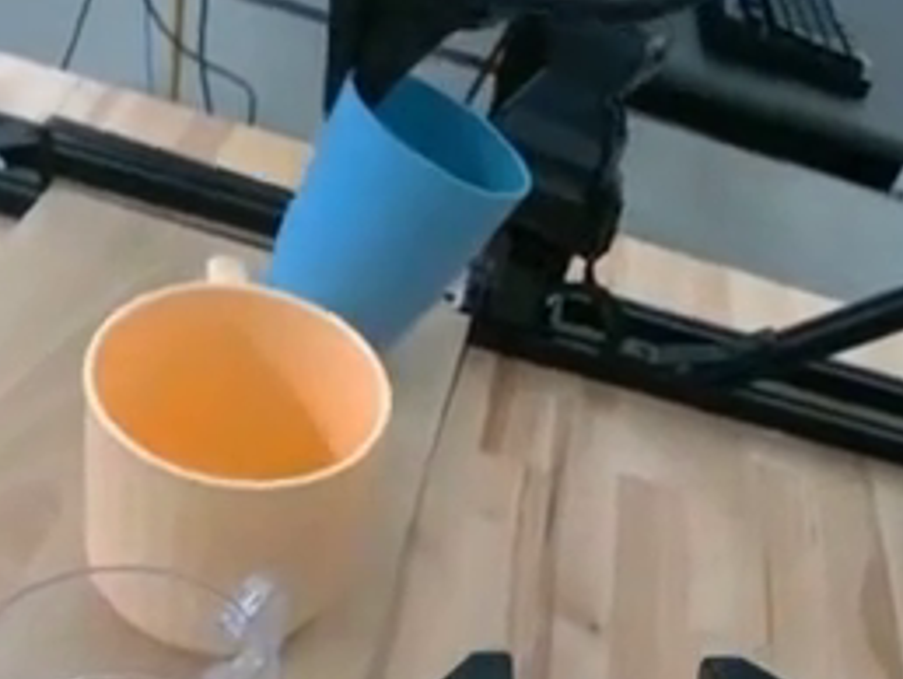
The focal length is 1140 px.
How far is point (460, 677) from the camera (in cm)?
10.0
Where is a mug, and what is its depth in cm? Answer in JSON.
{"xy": [236, 383], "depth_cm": 35.6}
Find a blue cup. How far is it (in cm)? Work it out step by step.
Position in the image: (414, 183)
Edge pixels: (312, 160), (472, 255)
Apparent span = sqrt((472 - 312)**2 + (255 - 160)**2) = 186 px
Physical span ~ 6.8 cm
Depth = focal length * physical span / apparent span = 1140 * 6.8 / 186 = 41.7 cm
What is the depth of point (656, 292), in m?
0.836
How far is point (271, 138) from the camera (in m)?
0.839
